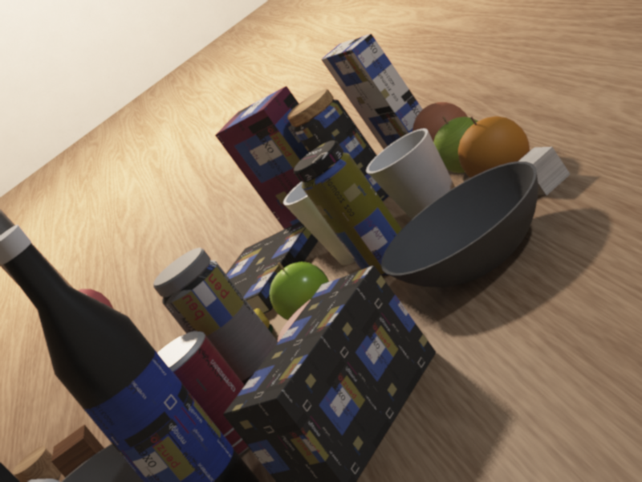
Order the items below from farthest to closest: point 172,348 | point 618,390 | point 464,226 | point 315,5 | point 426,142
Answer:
point 315,5, point 426,142, point 464,226, point 172,348, point 618,390

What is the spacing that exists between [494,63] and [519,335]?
33.73 inches

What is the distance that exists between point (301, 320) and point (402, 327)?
0.09 meters

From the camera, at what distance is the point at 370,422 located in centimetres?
101.3

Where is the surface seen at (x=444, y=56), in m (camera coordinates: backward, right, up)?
(-2.041, 0.200, 0.296)

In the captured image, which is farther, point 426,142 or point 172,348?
point 426,142

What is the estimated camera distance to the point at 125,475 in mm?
1261

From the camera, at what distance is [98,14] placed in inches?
175.79

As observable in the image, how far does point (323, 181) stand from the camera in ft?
4.26

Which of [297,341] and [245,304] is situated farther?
[245,304]

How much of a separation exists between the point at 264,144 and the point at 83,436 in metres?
0.45

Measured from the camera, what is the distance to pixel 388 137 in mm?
1615

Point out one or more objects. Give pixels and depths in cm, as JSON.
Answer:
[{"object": "cylinder", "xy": [36, 466], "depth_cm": 143.6}, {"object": "jar", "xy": [215, 311], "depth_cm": 122.7}]

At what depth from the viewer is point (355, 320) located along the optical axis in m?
1.03

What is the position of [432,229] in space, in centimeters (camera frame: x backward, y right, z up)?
(-127.2, 11.2, 1.2)

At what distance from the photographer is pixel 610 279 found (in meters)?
1.01

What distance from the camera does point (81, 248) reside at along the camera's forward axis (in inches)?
102.99

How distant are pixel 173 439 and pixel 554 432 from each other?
32.8cm
